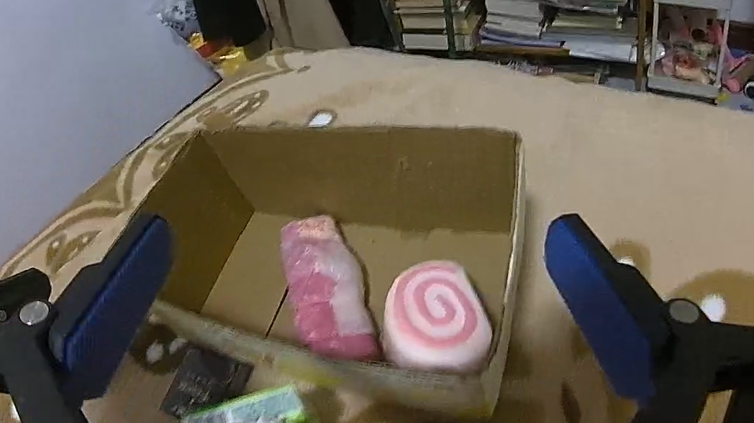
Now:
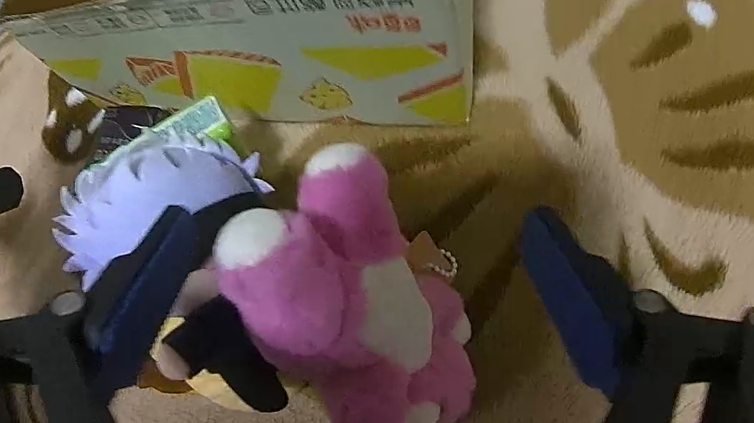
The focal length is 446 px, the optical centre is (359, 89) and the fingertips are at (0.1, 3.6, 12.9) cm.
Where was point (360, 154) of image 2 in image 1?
out of view
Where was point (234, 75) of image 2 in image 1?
[309, 371]
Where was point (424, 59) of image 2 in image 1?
[458, 402]
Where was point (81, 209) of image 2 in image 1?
out of view
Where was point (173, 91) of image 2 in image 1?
[255, 357]
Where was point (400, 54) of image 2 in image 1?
[440, 398]
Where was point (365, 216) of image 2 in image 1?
out of view
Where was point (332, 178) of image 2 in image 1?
out of view
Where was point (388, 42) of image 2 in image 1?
[432, 394]
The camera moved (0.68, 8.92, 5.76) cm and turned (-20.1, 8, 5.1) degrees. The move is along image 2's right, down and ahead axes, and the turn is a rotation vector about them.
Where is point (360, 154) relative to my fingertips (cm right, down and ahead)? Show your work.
Same point in image 1: out of view, so can't triangulate
Depth ≈ 13.3 cm
Right of the camera = (x - centre x) · depth / focal length = (360 - 359) · 13.3 / 446 = 0.0 cm
Down from the camera = (y - centre y) · depth / focal length = (154 - 89) · 13.3 / 446 = 1.9 cm
From the fingertips = (right, down, depth) - fingertips = (0.0, 1.9, 13.3) - (0.1, 3.6, 12.9) = (-0.1, -1.7, 0.4) cm
Would the fingertips close on that exact spot? maybe
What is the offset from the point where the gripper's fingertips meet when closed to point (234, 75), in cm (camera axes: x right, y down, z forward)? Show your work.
Same point in image 1: (309, 371)
Lens distortion: too large to triangulate
Depth ≈ 19.6 cm
Right of the camera = (x - centre x) · depth / focal length = (234 - 359) · 19.6 / 446 = -5.5 cm
Down from the camera = (y - centre y) · depth / focal length = (75 - 89) · 19.6 / 446 = -0.6 cm
From the fingertips = (right, down, depth) - fingertips = (-5.5, -0.6, 19.6) - (0.1, 3.6, 12.9) = (-5.6, -4.2, 6.7) cm
Would the fingertips close on that exact spot? no
